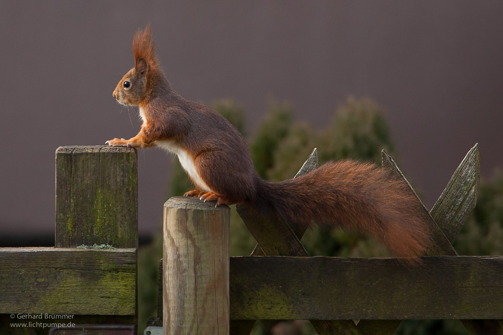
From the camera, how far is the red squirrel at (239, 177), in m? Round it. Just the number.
0.79
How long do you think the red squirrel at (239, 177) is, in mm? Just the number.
365
